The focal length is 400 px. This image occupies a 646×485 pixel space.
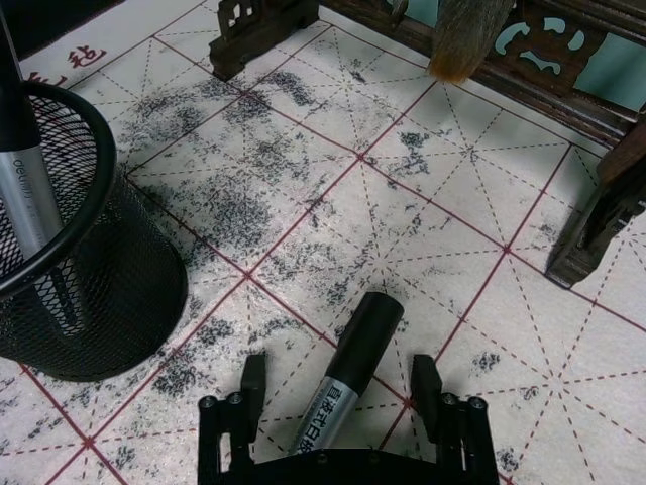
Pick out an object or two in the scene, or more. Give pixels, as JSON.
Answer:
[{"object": "water-based marker", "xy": [348, 349]}]

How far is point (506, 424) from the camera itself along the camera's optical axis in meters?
0.174

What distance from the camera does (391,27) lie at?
21.7 cm

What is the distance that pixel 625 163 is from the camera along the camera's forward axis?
18.2 cm

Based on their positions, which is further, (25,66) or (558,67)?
(25,66)

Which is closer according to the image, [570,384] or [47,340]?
[47,340]

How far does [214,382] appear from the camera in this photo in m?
0.181

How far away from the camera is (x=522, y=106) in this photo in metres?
0.269

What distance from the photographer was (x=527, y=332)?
19.3cm

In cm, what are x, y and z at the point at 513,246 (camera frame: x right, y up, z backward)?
(10.5, -0.2, -21.6)

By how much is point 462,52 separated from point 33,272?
18.3cm

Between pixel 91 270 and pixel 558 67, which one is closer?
pixel 91 270

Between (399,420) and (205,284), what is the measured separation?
0.372 feet

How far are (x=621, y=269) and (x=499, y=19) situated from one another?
0.477ft

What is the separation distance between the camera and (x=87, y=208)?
112mm

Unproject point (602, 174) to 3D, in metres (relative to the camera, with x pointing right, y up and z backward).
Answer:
(0.140, 0.034, -0.195)

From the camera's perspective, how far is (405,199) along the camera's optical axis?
0.754 feet

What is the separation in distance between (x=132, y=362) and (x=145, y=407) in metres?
0.021
